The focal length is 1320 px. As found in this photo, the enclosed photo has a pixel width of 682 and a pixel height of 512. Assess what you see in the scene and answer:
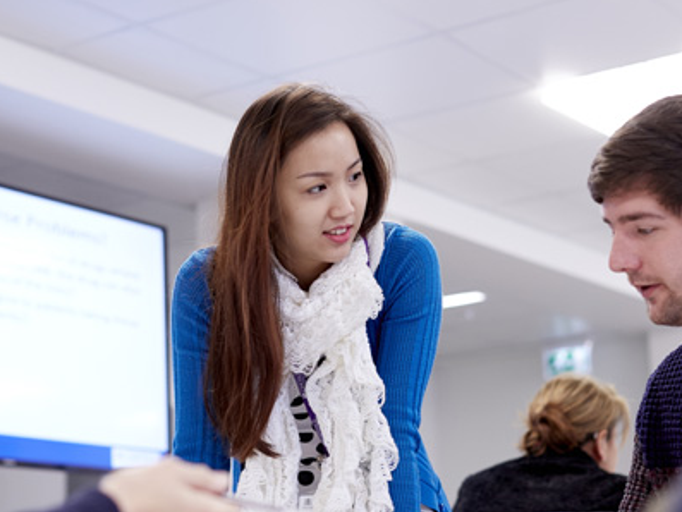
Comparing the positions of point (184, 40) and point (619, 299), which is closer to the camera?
point (184, 40)

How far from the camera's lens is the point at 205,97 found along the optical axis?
200 inches

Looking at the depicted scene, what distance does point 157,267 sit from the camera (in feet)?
13.6

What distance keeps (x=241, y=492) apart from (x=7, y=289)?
192 centimetres

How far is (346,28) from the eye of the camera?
175 inches

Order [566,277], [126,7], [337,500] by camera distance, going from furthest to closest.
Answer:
[566,277]
[126,7]
[337,500]

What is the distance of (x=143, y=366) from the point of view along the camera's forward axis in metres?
4.01

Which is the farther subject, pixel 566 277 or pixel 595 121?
pixel 566 277

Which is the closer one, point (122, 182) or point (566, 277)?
point (122, 182)

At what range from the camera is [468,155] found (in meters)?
5.87

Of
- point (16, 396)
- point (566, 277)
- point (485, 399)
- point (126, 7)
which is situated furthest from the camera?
point (485, 399)

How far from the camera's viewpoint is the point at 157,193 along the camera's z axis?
5706 millimetres

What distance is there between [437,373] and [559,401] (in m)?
6.78

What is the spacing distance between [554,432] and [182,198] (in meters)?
2.57

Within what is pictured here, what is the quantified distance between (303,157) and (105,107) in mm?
2912

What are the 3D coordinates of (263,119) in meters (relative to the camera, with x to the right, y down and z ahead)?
(-0.12, -0.21, 2.04)

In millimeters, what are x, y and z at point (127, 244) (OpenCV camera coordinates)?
(-659, -35, 4074)

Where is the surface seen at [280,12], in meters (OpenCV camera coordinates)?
(-0.19, -0.79, 4.27)

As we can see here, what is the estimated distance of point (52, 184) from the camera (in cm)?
583

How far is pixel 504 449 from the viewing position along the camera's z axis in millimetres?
10113

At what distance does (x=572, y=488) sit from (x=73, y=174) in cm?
279

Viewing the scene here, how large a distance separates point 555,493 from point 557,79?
1.95 metres

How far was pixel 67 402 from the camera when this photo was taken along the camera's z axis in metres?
3.66
